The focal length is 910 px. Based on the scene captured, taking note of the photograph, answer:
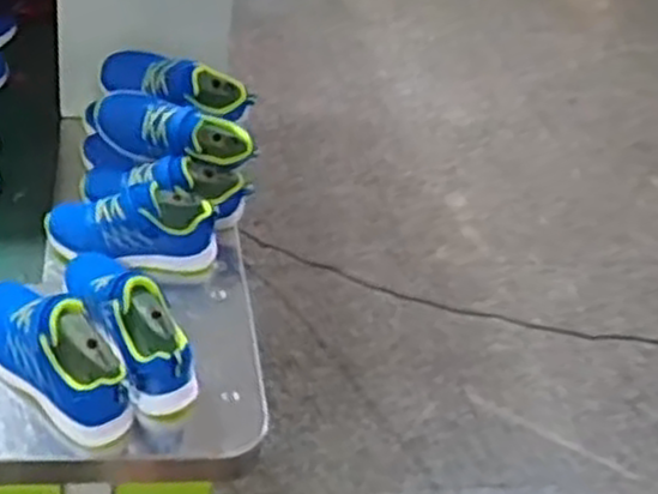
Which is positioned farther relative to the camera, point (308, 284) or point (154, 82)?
point (308, 284)

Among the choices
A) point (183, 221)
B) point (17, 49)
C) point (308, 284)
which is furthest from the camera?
point (308, 284)

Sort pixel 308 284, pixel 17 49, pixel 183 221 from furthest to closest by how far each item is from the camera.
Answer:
pixel 308 284, pixel 17 49, pixel 183 221

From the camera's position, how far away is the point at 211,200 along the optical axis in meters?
1.132

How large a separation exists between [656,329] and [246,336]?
1.613 metres

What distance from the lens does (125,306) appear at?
3.105 feet

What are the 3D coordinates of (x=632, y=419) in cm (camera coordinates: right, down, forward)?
(64.0, 35.9, 212.3)

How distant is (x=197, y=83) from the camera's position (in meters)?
1.180

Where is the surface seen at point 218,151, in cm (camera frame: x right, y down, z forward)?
(-14.1, -12.1, 114.6)

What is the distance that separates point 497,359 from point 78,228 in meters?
1.285

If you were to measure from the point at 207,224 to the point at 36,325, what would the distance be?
282 mm

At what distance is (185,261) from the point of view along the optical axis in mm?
1112

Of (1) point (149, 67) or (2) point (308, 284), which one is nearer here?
(1) point (149, 67)

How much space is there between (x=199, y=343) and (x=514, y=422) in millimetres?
1209

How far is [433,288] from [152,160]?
1398mm

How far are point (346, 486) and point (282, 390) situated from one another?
0.819 feet

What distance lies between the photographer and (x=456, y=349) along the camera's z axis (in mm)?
2156

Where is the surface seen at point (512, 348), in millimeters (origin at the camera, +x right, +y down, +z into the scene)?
(405, 221, 2174)

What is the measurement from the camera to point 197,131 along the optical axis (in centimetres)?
113.2

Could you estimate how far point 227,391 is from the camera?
3.297 ft

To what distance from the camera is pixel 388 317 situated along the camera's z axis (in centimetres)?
221.4

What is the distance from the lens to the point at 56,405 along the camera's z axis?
3.034 feet
